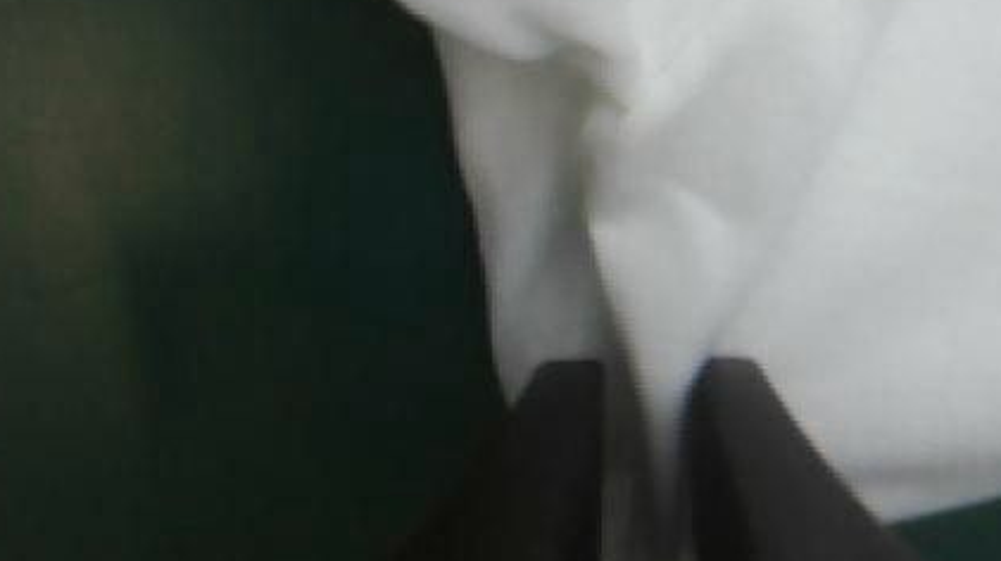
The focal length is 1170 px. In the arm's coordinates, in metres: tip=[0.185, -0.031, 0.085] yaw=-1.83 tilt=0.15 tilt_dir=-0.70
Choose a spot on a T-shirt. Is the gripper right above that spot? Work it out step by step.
T-shirt: pixel (964, 53)
Where the gripper would land: (659, 442)
Offset right in the image: about 0.030 m
Offset up in the image: about 0.040 m
Image right, in the arm's axes = (cos(yaw), sin(yaw)) = (cos(-1.83), sin(-1.83)) = (-0.256, -0.967)
Image up, in the arm's axes = (-sin(yaw), cos(yaw)) = (0.967, -0.256)
Move = offset right * image right + offset up * image up = 0.030 * (-0.256, -0.967) + 0.040 * (0.967, -0.256) = (0.031, -0.039) m
Target = tip + move = (0.185, -0.031) + (0.031, -0.039) = (0.216, -0.070) m
Distance to move = sqrt(0.031^2 + (-0.039)^2) = 0.050 m
Lined up (within 0.02 m)? 0.050 >= 0.02, so no
